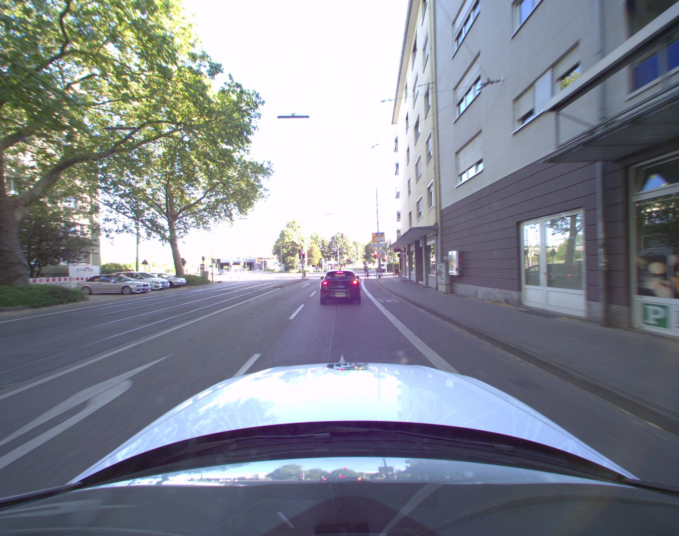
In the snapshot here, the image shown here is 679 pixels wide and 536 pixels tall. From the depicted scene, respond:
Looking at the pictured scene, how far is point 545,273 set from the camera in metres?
6.62

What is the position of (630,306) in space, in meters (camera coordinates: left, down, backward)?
(-5.34, 0.73, -4.73)

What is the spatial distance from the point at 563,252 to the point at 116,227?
32582 millimetres

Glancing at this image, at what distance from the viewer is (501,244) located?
8.09m

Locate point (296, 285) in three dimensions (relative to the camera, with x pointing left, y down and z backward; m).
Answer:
(4.07, 1.61, -21.44)

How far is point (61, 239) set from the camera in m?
25.2

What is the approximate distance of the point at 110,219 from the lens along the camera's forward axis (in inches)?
934

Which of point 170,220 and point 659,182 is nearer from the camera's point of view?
point 659,182

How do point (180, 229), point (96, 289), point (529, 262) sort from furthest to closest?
point (180, 229) > point (96, 289) > point (529, 262)

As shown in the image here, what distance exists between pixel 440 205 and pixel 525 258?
233 inches

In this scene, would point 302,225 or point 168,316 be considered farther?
point 302,225

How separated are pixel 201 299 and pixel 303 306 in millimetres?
6650

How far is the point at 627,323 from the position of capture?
4751 mm

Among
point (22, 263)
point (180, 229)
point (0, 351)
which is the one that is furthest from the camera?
point (180, 229)

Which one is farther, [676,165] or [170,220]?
[170,220]

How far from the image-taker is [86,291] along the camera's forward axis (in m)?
17.6

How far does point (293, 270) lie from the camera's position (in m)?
73.8

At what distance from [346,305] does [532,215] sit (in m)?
6.68

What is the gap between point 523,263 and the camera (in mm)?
7370

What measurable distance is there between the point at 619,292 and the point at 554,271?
1.66 metres

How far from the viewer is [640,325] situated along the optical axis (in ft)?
15.0

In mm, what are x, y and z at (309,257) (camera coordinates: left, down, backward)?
(10478, -2731, -76530)

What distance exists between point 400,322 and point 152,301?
13.1m
